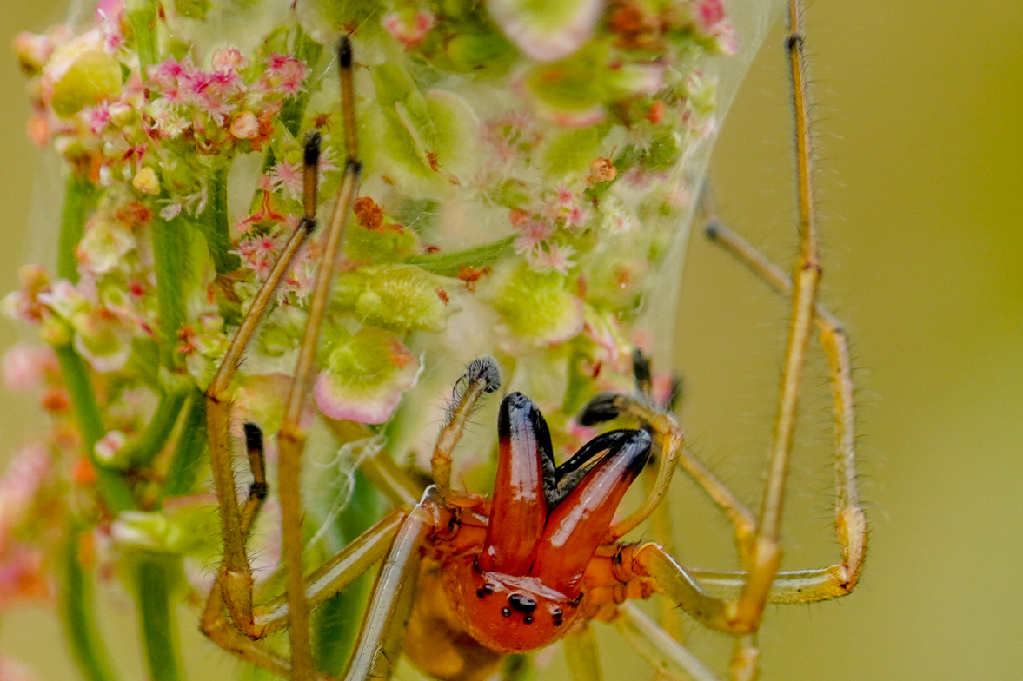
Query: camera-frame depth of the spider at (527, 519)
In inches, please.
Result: About 2.1 in
